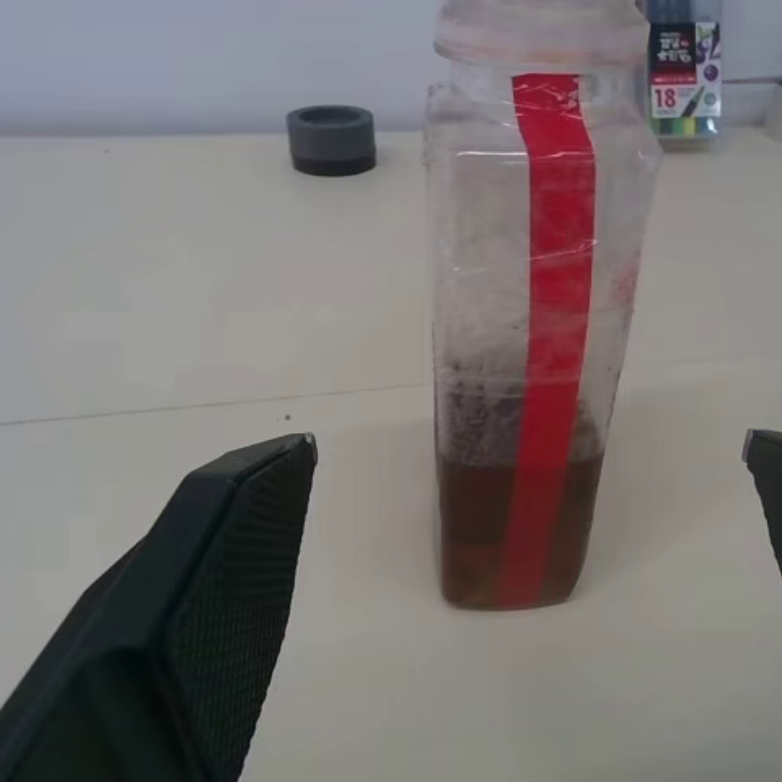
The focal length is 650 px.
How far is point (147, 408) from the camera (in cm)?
25.0
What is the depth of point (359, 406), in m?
0.255
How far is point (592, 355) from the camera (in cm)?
13.7
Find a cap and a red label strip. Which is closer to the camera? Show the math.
Cap: at (329, 137), depth ~ 45.3 cm
Red label strip: at (561, 153), depth ~ 11.6 cm
Depths: 11.6 < 45.3
Answer: red label strip
